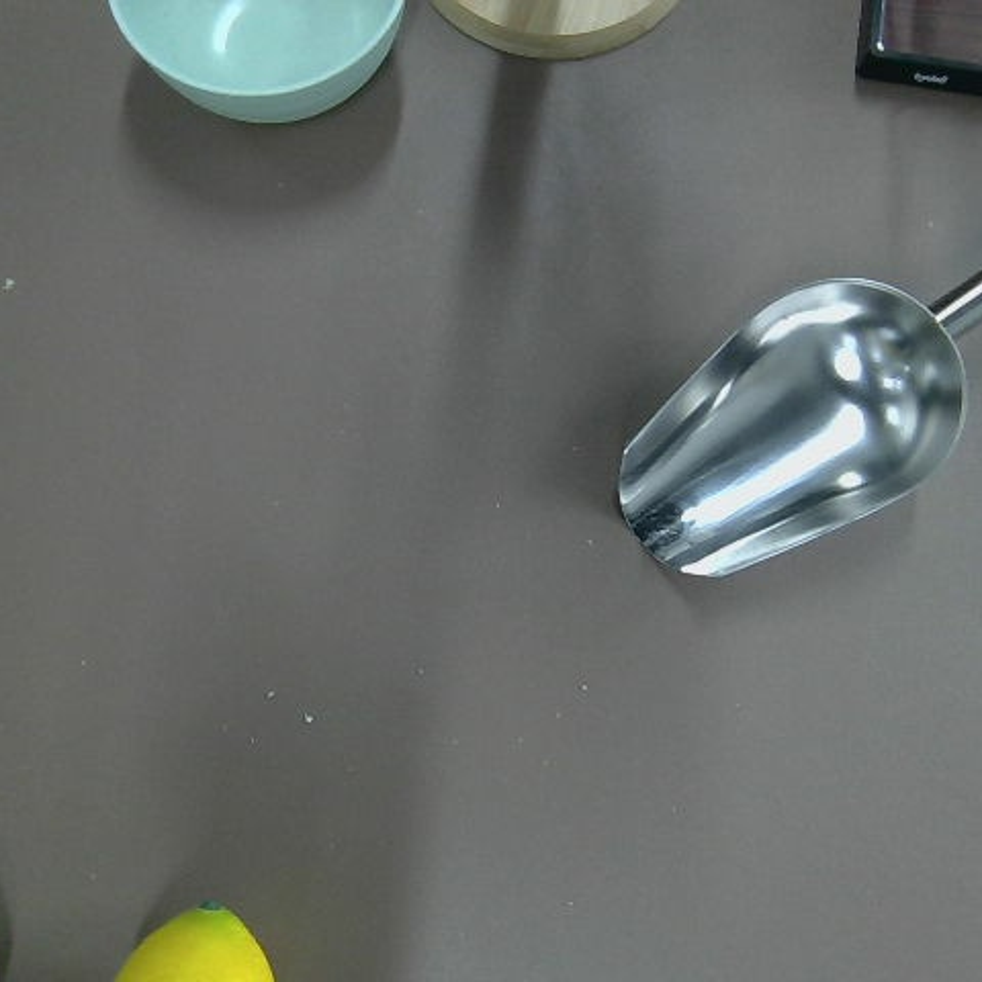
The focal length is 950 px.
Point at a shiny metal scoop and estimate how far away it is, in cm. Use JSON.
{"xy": [802, 438], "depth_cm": 40.2}
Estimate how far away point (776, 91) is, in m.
0.462
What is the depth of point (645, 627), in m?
0.410
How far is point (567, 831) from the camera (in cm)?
39.3
